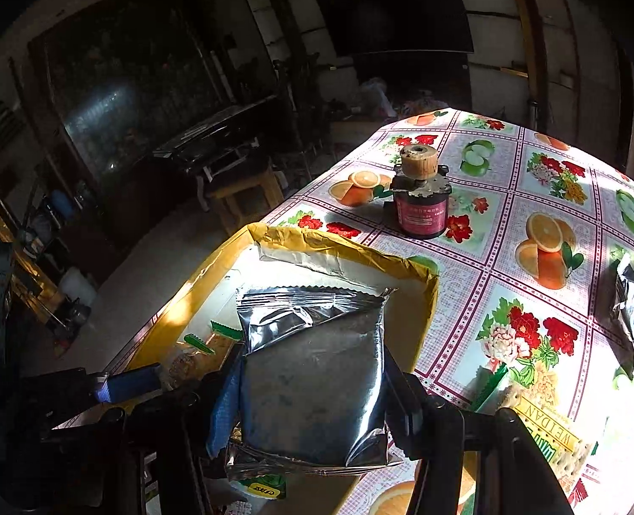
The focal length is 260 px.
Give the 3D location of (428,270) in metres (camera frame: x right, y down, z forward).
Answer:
(0.081, 0.008, 0.178)

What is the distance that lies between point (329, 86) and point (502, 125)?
2569 mm

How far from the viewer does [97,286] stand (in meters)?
1.99

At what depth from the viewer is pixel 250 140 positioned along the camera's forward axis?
64.62 inches

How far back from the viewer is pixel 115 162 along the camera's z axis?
6.455 feet

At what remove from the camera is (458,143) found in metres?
0.33

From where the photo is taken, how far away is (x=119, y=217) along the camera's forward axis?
2.10 meters

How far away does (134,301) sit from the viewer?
5.247ft

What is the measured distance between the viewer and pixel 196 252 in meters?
1.78

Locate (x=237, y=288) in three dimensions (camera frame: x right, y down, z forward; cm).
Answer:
(-8.0, 3.1, 25.3)

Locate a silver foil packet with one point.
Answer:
(312,349)

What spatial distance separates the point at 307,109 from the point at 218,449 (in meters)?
1.55

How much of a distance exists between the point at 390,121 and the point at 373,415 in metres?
2.13

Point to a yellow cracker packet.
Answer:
(542, 417)

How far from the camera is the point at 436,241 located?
247 millimetres

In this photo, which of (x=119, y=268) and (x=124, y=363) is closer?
(x=124, y=363)

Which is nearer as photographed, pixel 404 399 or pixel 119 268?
pixel 404 399

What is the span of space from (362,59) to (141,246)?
2.80 metres

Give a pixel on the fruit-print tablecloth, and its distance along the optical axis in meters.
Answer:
[503, 251], 0.213 meters

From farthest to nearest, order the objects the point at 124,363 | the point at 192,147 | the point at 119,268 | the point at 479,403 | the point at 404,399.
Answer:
1. the point at 119,268
2. the point at 192,147
3. the point at 124,363
4. the point at 479,403
5. the point at 404,399
